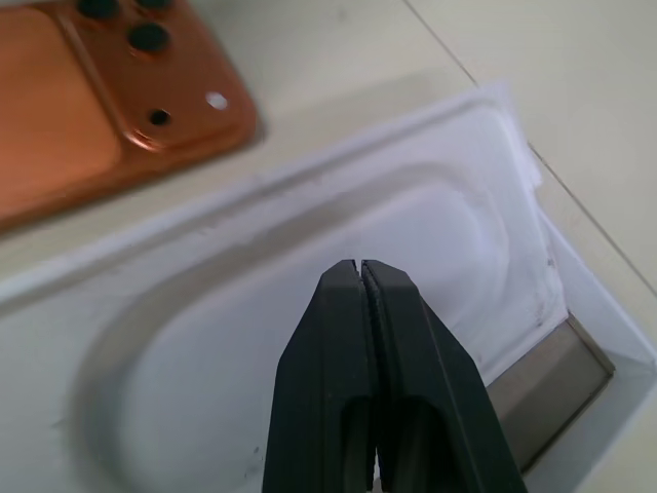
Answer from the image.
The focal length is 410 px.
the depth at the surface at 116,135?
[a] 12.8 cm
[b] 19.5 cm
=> [a] 12.8 cm
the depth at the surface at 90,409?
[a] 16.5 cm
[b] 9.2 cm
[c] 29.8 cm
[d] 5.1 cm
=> [b] 9.2 cm
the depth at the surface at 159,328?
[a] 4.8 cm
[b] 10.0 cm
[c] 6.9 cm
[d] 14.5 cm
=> [b] 10.0 cm
